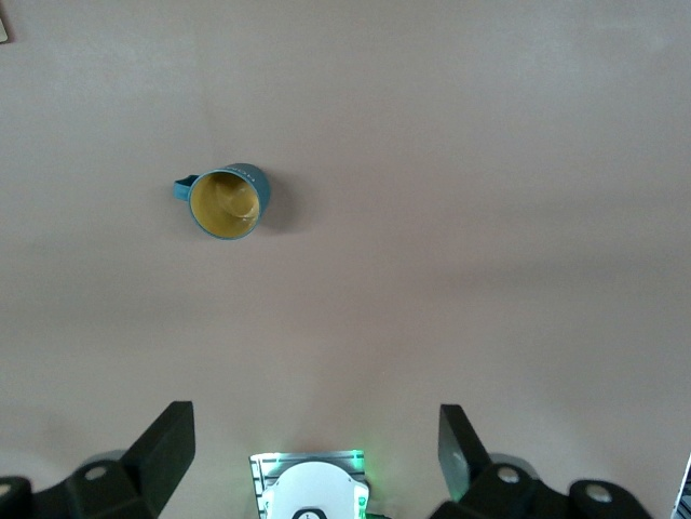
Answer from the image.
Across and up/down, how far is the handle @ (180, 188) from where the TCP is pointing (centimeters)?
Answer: left: 17.9 cm, up: 10.6 cm
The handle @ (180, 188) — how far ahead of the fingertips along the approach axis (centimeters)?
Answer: 33.2 cm
